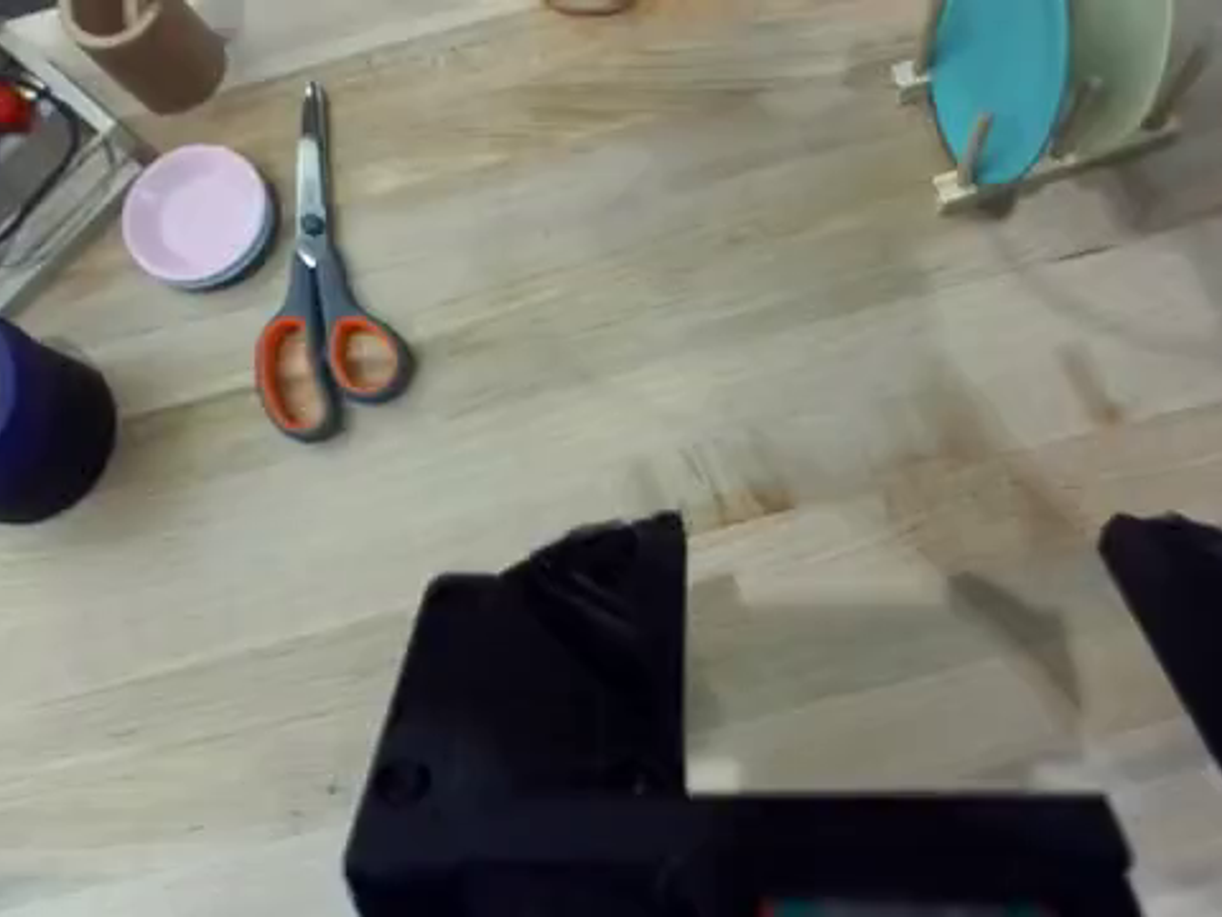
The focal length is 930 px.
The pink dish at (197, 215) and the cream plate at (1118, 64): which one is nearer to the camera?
cream plate
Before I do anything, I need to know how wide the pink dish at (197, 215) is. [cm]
7.9
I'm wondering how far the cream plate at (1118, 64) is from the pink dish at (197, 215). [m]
0.471
